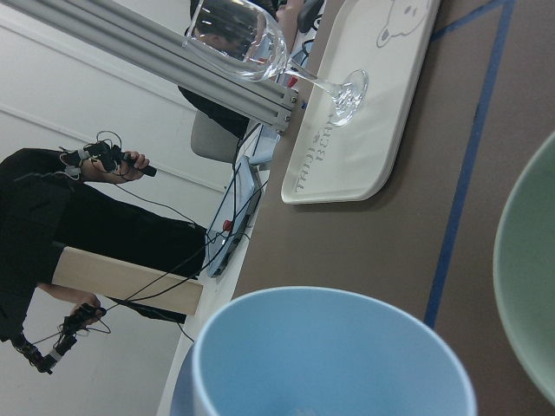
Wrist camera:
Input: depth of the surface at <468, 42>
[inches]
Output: 12.6 in
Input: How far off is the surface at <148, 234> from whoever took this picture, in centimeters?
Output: 155.7 cm
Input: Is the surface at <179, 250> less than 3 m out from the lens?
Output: Yes
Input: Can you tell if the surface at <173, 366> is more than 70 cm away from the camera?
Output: Yes
